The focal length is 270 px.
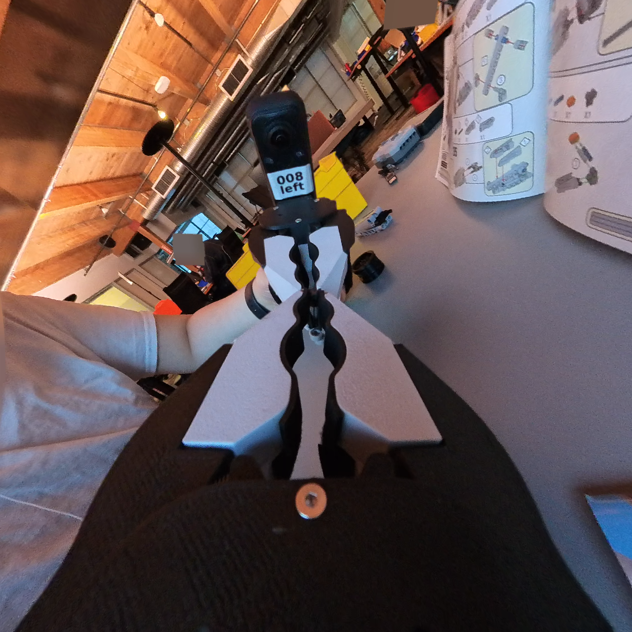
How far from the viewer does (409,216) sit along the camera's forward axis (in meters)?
0.319

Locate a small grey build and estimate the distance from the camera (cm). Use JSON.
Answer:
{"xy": [374, 219], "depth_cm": 34.7}

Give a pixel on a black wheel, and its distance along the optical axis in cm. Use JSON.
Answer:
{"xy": [367, 266], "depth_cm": 27.5}

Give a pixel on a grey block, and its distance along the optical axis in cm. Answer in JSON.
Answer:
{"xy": [400, 143], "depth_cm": 46.8}

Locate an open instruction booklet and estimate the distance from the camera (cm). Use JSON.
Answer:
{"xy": [496, 102], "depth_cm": 16.9}

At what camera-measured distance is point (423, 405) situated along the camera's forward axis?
0.240ft

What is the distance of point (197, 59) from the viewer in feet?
16.201

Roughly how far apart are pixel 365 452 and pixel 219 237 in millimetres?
3723

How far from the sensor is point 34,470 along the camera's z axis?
0.256m

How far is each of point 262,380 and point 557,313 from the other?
14.1 centimetres

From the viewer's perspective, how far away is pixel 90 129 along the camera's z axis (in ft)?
13.246

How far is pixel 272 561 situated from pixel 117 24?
10.886ft

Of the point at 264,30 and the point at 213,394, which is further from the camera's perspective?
the point at 264,30

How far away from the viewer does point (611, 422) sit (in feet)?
0.300

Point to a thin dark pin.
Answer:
[313,311]

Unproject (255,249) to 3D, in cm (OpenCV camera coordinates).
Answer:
(-4.9, -5.4, 21.4)

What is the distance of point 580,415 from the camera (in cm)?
9.8

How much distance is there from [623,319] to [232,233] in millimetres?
3925

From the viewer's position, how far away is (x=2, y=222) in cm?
292.6

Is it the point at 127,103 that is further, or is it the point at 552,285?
the point at 127,103

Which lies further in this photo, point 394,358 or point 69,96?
point 69,96

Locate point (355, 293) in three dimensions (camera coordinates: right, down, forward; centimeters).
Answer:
(4.3, -2.5, 29.4)
